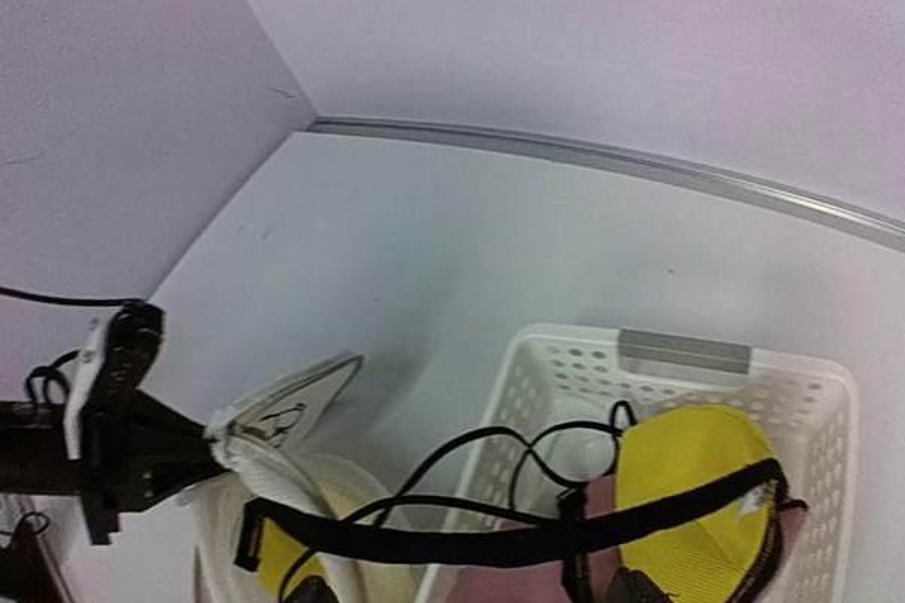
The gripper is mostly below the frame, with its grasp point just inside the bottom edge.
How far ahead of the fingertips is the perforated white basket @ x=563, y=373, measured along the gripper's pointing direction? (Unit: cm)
Approx. 23.1 cm.
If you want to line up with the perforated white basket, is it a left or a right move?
Right.
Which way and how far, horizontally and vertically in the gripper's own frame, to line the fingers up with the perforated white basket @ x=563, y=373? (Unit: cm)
6.1 cm right, 8.0 cm down.
